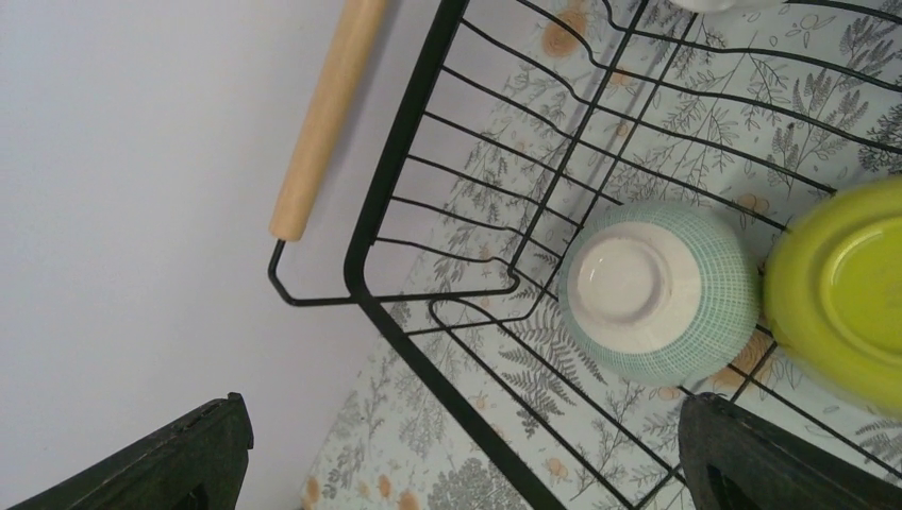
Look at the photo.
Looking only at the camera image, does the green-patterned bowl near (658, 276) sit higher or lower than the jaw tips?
Higher.
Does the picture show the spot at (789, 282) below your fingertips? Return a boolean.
False.
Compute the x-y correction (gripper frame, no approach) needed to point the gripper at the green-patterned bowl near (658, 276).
0.099 m right / 0.035 m down.
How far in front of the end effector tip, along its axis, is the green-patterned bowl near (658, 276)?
0.131 m.
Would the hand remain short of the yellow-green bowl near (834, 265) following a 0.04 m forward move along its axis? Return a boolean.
True
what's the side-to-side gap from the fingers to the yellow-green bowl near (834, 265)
0.155 m right.
